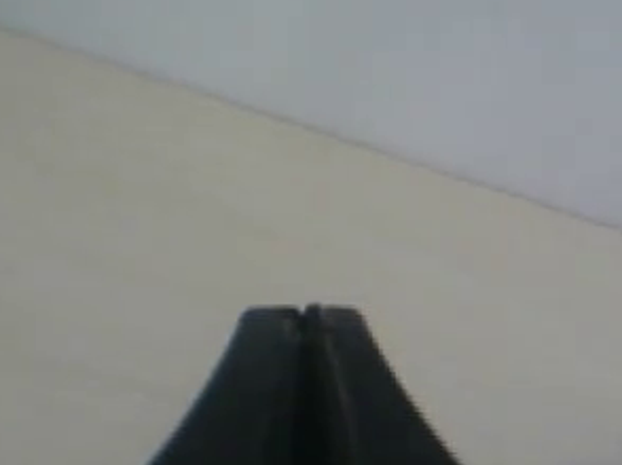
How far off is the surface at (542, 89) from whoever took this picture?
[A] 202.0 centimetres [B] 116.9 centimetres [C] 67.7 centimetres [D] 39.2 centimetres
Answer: C
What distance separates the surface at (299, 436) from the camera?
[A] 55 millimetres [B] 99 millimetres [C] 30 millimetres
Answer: B
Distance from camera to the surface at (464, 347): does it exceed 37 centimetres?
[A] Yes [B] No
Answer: A
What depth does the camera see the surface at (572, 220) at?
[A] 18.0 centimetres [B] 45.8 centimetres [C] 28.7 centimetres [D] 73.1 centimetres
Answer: D
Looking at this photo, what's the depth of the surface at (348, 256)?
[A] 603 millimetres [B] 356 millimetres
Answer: A
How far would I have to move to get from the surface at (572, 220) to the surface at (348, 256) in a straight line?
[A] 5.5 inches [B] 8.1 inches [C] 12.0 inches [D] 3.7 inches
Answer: B
